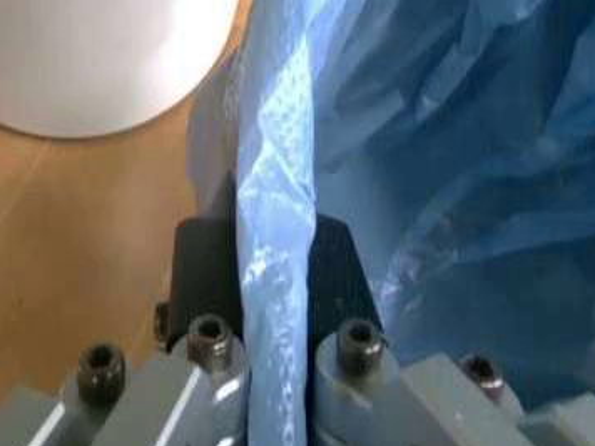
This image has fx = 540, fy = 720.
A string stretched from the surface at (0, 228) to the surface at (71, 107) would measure 9.6 cm.
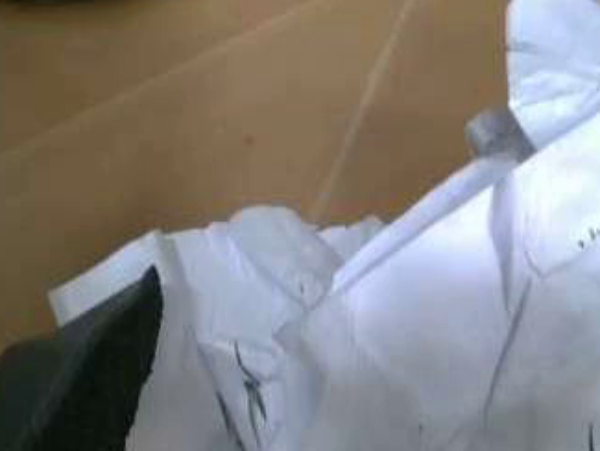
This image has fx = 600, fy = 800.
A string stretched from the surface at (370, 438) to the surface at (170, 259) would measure 5.0 cm.
